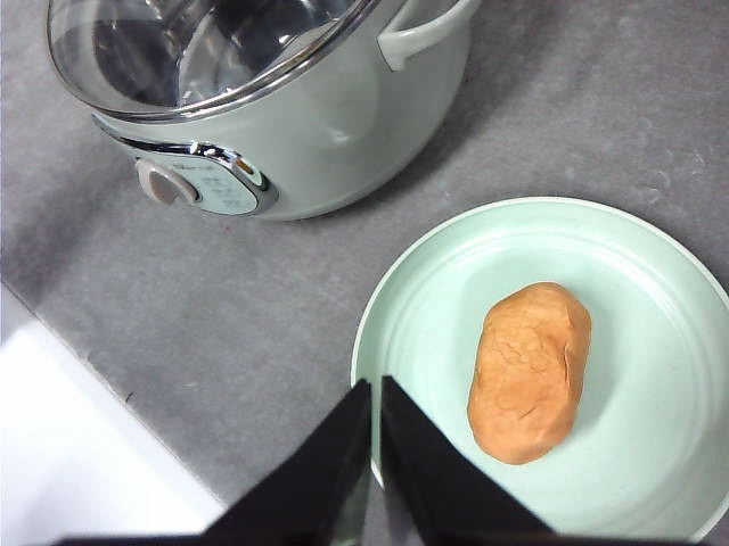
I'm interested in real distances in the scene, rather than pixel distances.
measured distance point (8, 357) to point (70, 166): 0.18m
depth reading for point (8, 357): 0.42m
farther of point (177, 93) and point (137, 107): Point (177, 93)
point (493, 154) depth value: 0.35m
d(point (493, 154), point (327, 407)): 0.20m
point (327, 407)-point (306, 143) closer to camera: Point (306, 143)
